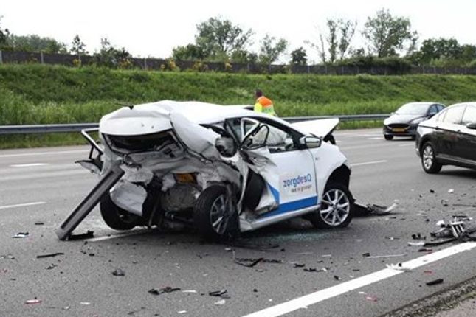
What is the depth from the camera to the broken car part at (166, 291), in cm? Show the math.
Edge pixels: (148, 293), (180, 288)
Physical size across the view ~ 26.7 cm
Size in the image = sqrt((180 - 148)**2 + (293 - 288)**2) = 32 px
Focal length ~ 740 px
Depth = focal length * physical size / size in the image = 740 * 26.7 / 32 = 617.4 cm
